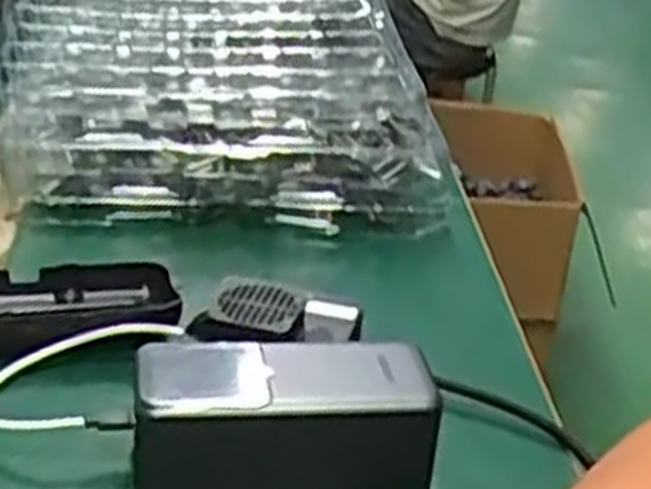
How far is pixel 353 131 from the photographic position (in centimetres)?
73.3

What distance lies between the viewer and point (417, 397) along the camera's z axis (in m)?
0.49

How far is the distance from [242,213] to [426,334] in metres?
0.14

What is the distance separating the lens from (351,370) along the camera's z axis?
1.621 feet

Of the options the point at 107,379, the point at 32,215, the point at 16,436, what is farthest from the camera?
the point at 32,215

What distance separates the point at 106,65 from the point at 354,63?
0.553 ft

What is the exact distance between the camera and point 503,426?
21.35 inches

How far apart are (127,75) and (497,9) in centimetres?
134.4

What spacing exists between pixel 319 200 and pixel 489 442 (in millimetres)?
239

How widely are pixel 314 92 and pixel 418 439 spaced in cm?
31.8

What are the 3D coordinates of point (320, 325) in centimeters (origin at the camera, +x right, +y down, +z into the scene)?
(-0.2, 4.0, 56.3)

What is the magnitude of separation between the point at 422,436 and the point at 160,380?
0.374 ft

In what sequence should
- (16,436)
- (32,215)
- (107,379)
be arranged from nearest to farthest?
(16,436) → (107,379) → (32,215)

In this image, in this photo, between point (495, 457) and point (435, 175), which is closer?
point (495, 457)

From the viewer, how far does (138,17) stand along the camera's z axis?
860 mm

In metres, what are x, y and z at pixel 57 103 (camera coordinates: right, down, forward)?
(-0.171, -0.090, 0.717)

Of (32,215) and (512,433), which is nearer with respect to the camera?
(512,433)

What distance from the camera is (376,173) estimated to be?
727mm

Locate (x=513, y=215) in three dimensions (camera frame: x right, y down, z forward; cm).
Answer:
(28.6, -4.4, 175.5)

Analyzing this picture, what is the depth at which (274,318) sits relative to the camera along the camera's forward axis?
0.54m

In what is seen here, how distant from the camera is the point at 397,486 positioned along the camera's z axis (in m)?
0.49

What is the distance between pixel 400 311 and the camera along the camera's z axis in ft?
2.16

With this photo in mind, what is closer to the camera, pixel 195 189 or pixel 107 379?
pixel 107 379
